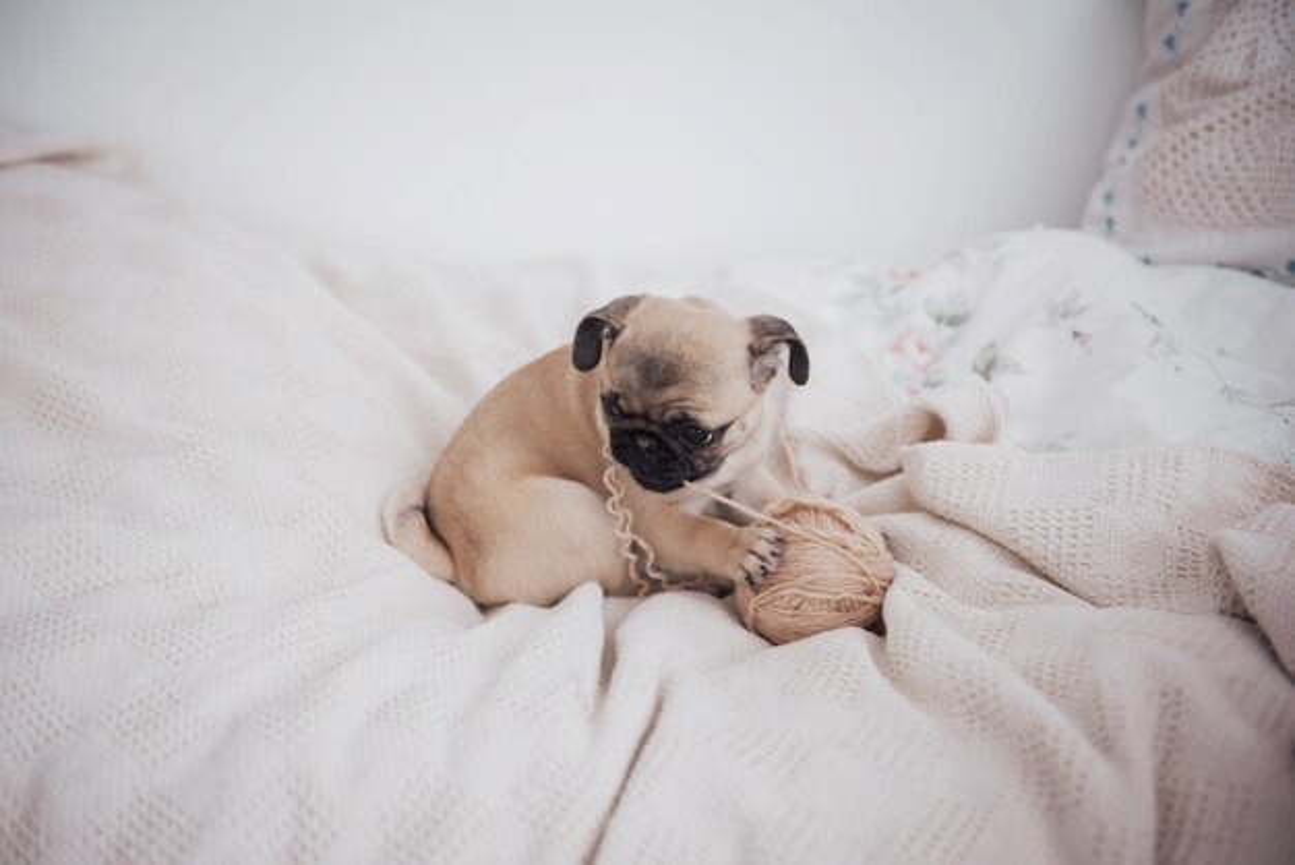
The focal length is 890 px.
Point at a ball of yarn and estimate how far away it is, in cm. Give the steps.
Location: (818, 574)
Edge pixels: (756, 632), (869, 526)
Size in the image = √((869 − 756)² + (632 − 526)²) = 155 px
Physical size ≈ 7.6 cm
Depth = focal length × physical size / size in the image = 890 × 7.6 / 155 = 43.6 cm
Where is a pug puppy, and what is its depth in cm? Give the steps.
Location: (652, 437)
Edge pixels: (412, 557), (805, 359)
Size in the image = √((805 − 412)² + (557 − 359)²) = 440 px
Physical size ≈ 25.1 cm
Depth = focal length × physical size / size in the image = 890 × 25.1 / 440 = 50.8 cm
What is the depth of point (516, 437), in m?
0.537
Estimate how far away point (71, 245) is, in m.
0.549
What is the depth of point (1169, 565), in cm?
40.7
